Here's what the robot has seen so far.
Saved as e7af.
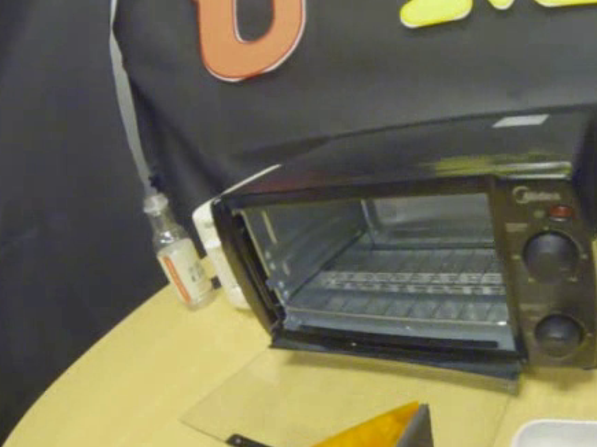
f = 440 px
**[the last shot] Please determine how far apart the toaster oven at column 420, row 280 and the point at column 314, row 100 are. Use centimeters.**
Approx. 45.6 cm.

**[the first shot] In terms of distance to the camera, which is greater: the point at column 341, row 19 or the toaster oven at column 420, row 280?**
The point at column 341, row 19.

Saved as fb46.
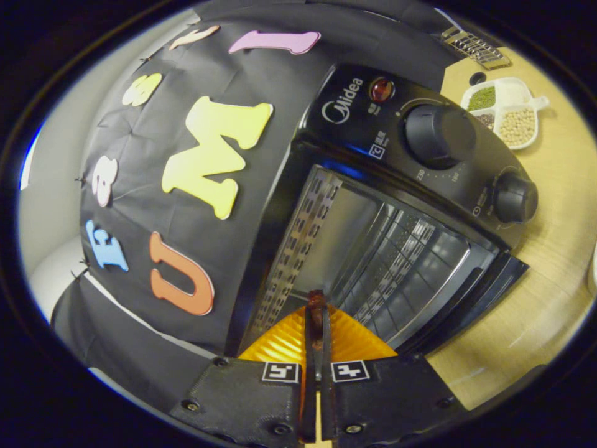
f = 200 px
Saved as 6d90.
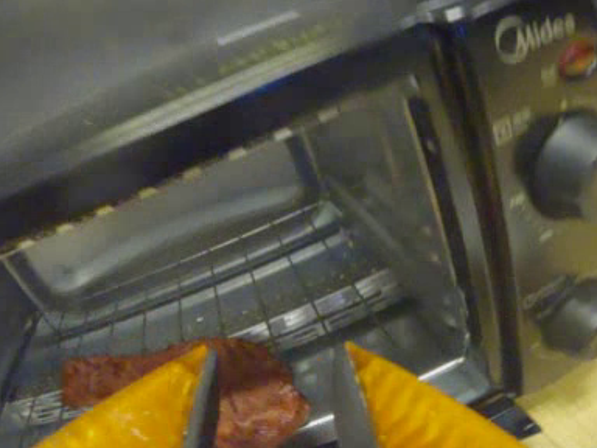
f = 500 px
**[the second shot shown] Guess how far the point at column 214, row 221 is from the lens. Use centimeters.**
Approx. 49.9 cm.

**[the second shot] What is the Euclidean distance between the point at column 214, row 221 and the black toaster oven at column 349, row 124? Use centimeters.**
Approx. 49.4 cm.

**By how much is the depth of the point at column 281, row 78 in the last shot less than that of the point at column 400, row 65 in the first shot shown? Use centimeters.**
53.4 cm.

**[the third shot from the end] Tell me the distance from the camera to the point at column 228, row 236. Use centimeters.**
Approx. 44.2 cm.

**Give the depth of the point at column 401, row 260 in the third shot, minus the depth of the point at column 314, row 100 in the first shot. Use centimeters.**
-53.4 cm.

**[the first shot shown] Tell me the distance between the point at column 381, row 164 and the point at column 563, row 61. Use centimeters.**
Approx. 36.4 cm.

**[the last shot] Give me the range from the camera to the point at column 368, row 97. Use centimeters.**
Approx. 11.3 cm.

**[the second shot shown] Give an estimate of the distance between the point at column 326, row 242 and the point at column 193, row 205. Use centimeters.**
Approx. 39.2 cm.

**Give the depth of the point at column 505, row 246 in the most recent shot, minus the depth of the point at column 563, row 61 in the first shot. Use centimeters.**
-35.1 cm.

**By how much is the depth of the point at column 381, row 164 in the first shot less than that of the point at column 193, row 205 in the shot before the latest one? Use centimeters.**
13.8 cm.

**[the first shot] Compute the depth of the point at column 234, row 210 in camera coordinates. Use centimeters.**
Approx. 43.0 cm.

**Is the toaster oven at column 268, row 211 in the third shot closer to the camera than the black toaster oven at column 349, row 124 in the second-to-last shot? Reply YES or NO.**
NO.

